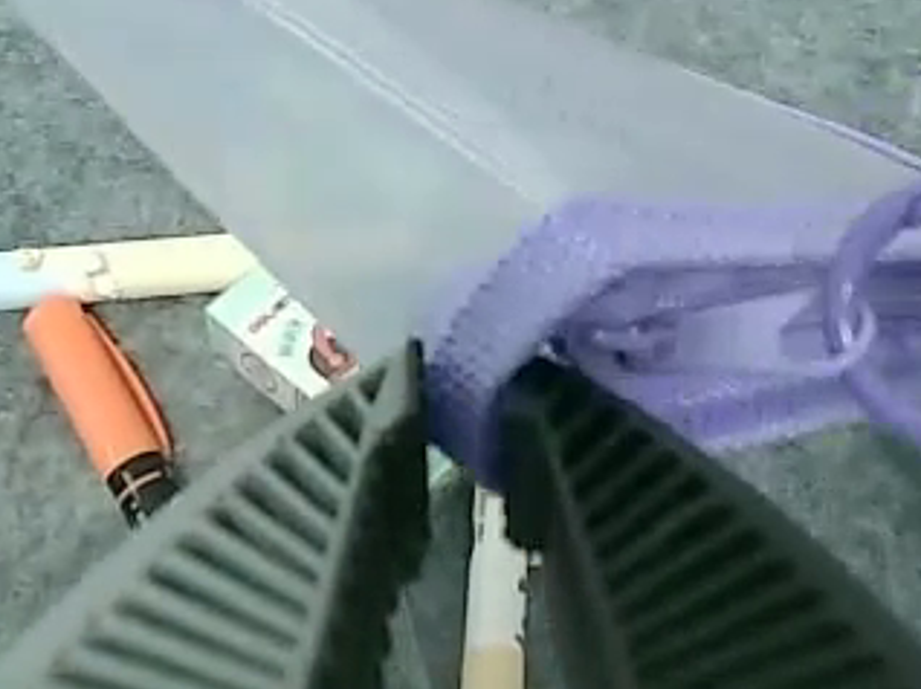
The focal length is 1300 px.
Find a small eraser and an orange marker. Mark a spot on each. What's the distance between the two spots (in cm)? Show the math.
Small eraser: at (270, 334), depth ≈ 25.8 cm
Orange marker: at (94, 392), depth ≈ 25.0 cm
Offset in the image plane ≈ 3.3 cm
Depth offset = 25.8 − 25.0 = 0.8 cm
Total distance = √(offset in the image plane² + depth offset²) = √(3.3² + 0.8²) = 3.4 cm
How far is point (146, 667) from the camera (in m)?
0.08
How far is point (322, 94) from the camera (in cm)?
15.2
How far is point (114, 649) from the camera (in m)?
0.08
